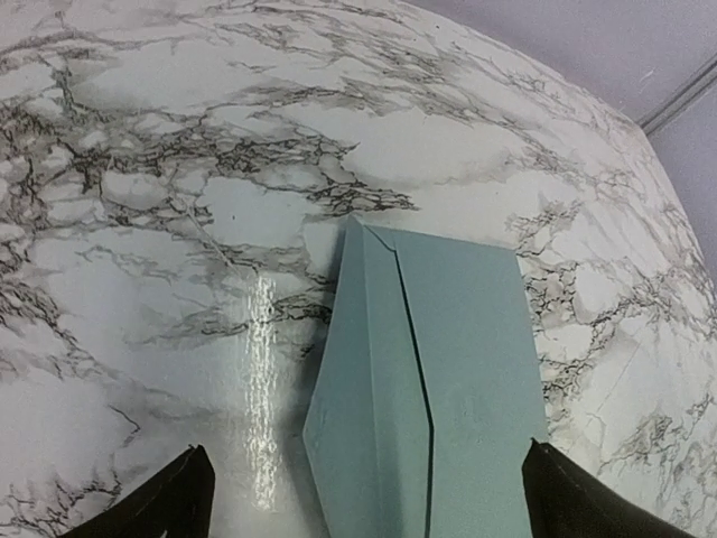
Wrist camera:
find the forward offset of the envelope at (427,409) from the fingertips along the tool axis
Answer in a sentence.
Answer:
Looking down the gripper's axis, the fingertips are behind the envelope at (427,409) by 7.3 cm.
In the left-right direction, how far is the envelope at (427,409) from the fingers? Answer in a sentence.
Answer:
Relative to the jaws, the side-to-side position of the envelope at (427,409) is 3.0 cm to the right.
